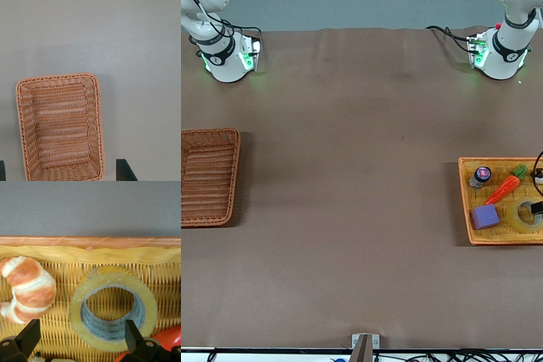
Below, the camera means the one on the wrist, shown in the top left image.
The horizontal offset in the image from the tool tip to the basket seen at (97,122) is 9 cm right.
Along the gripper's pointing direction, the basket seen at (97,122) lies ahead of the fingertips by 39 cm.
